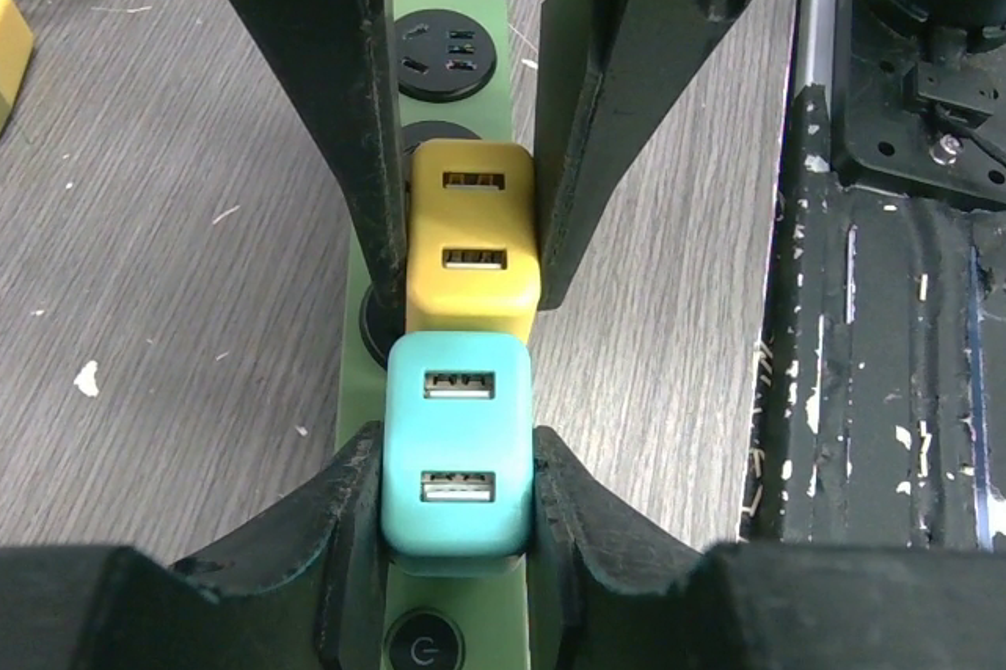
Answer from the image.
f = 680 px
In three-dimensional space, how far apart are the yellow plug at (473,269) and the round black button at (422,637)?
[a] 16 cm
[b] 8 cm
b
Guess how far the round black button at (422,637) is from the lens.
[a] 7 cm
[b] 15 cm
b
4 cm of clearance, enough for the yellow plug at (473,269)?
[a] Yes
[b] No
a
